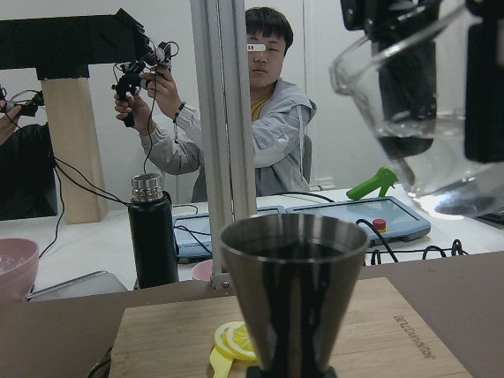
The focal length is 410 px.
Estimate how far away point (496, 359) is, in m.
0.395
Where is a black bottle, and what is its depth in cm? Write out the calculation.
Pixel: (149, 209)
Endpoints: (131, 232), (172, 227)
Size in pixels = sqrt((172 - 131)^2 + (232 - 227)^2) = 41 px
Real size: about 6.6 cm
Distance = focal length * real size / size in pixels = 410 * 6.6 / 41 = 66.0 cm
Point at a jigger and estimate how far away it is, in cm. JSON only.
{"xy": [292, 263], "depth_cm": 13.3}
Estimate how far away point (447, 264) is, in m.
0.588
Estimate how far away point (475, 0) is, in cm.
12.7
